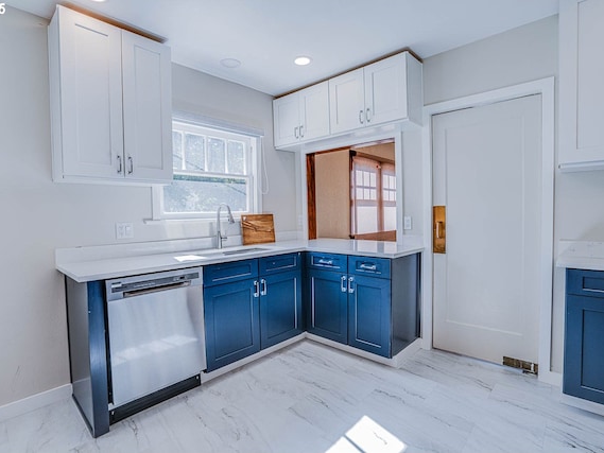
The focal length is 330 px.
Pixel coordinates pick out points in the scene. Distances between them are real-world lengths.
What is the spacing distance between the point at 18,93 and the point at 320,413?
275cm

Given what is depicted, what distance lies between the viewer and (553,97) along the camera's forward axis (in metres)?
2.30

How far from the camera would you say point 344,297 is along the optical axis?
283 centimetres

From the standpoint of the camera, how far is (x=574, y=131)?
199 cm

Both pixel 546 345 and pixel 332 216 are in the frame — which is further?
pixel 332 216

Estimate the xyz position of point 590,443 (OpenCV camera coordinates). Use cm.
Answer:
(150, 113, 173)

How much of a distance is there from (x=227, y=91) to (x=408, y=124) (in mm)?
1727

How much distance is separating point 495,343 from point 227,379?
83.6 inches

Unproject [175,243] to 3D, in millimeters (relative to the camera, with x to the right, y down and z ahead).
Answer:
(-1080, 145, 2769)

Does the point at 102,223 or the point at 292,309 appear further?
the point at 292,309

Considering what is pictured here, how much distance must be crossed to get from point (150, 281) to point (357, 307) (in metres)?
1.63

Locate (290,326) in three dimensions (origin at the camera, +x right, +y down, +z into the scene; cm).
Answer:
(-11, 91, 298)

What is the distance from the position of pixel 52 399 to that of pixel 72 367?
0.22 m

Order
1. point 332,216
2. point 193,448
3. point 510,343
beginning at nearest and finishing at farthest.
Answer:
point 193,448, point 510,343, point 332,216

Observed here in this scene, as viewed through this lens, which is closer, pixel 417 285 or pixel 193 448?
pixel 193 448

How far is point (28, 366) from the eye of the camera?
2.07 meters

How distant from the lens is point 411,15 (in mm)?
2223

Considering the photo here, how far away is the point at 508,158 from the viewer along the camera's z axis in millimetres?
2536

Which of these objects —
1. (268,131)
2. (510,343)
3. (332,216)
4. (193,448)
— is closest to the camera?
(193,448)

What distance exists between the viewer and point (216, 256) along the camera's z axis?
2527 millimetres

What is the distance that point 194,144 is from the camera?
3001mm

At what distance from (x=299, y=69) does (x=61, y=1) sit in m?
1.77

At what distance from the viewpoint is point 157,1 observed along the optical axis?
6.55 ft
